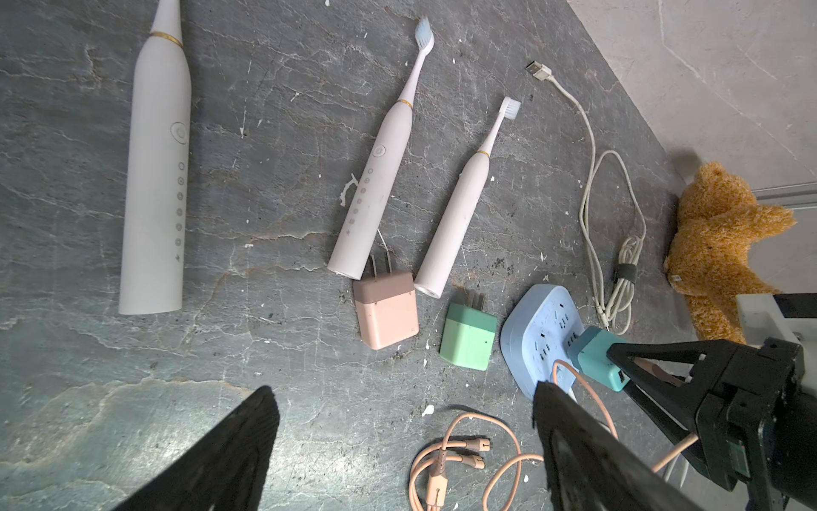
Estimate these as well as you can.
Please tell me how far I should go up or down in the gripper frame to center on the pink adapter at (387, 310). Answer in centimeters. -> Move the gripper 4.1 cm down.
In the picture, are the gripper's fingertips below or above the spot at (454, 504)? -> In the picture, the gripper's fingertips are above the spot at (454, 504).
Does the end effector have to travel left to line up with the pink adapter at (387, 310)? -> yes
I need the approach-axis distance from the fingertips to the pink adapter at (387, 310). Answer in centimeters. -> 9.7 cm more.
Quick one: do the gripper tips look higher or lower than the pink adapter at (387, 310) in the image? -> The gripper tips are lower in the image.
